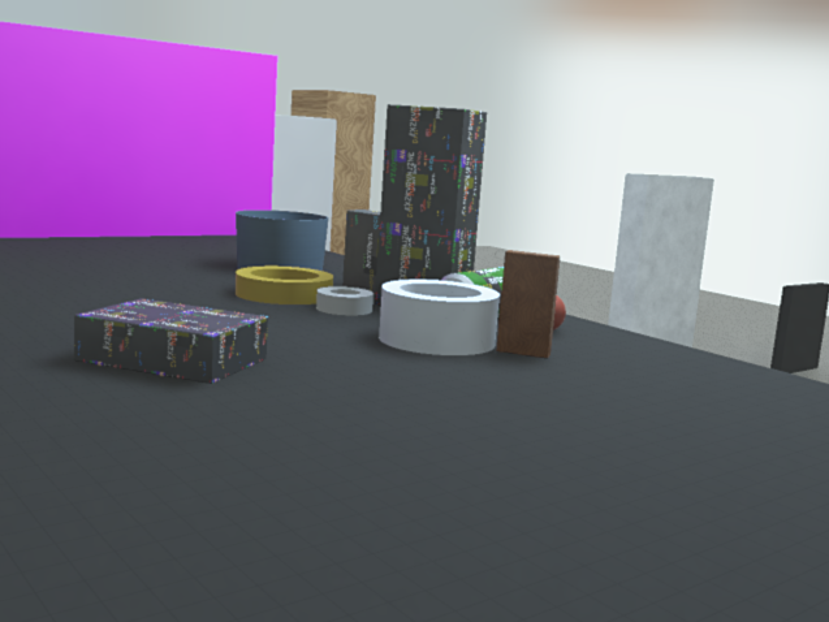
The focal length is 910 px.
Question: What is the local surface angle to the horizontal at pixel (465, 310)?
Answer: 90°

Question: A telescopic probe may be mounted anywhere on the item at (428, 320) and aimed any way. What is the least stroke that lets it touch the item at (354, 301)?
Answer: 6.9 centimetres

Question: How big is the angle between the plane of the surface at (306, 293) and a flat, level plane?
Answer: 90°

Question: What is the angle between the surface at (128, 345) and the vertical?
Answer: 0°

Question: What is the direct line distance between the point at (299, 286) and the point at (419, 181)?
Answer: 16.8 centimetres

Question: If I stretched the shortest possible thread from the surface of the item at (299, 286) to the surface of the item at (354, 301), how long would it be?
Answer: 1.0 centimetres

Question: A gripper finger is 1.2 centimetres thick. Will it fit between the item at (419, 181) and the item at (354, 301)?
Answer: Yes

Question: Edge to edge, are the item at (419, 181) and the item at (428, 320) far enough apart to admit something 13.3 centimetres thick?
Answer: No

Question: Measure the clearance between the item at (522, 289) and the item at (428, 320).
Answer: 0.5 centimetres

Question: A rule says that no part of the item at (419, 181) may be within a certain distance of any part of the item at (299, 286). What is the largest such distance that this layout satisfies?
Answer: 5.0 centimetres

